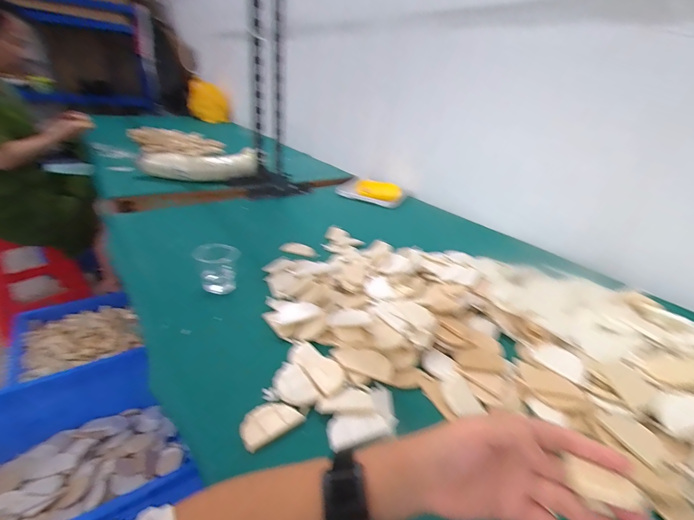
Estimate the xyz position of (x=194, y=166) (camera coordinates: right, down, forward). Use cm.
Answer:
(-54.8, -33.6, 123.6)

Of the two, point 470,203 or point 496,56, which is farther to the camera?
point 470,203

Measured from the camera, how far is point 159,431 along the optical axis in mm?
928

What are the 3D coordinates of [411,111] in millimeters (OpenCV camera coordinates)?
(275, -637, 1477)

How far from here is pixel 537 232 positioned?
3.884ft

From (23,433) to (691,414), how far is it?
125.9 centimetres

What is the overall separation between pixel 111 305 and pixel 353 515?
1.53 metres

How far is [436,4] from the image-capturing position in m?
1.18

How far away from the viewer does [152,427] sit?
3.018ft

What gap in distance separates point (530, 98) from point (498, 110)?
102mm

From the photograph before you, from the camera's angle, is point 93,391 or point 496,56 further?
point 496,56

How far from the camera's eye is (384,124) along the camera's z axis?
1.49 metres

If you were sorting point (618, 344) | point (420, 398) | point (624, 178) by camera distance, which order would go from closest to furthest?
point (420, 398) → point (618, 344) → point (624, 178)

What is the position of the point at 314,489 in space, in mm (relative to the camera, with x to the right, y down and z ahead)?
(-26, 184, 276)

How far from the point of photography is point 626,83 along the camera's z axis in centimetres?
91.7

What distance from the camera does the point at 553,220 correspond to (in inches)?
45.29

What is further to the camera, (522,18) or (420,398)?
(522,18)

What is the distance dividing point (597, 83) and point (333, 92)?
83.9cm

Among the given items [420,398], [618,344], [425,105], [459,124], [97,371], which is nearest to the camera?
[420,398]

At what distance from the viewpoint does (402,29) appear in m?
1.24

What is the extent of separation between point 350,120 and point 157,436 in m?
1.27

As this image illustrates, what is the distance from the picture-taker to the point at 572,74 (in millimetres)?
995

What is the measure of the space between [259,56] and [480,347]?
1085 millimetres
